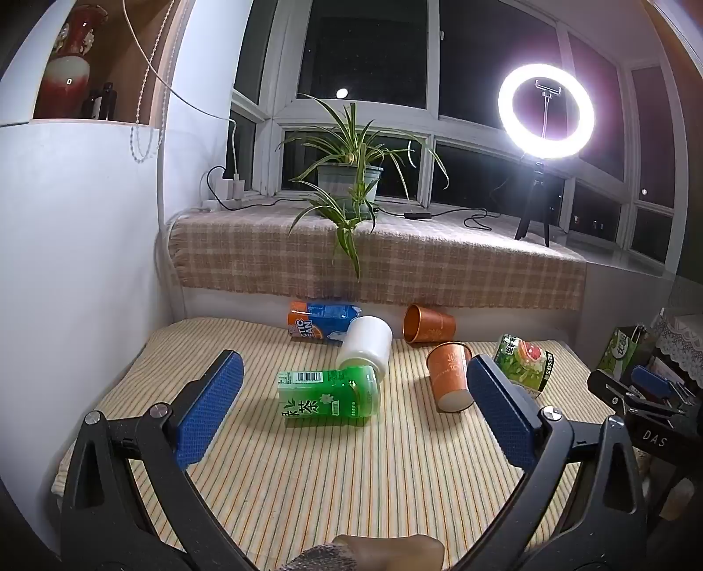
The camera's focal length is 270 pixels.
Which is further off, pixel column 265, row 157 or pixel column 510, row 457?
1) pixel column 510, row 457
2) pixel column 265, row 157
2
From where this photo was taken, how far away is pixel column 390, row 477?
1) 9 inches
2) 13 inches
1
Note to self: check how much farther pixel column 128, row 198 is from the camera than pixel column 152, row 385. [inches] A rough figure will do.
2 inches
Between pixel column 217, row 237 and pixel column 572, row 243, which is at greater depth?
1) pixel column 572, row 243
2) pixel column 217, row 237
1
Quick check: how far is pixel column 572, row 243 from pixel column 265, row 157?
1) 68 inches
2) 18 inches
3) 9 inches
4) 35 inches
1
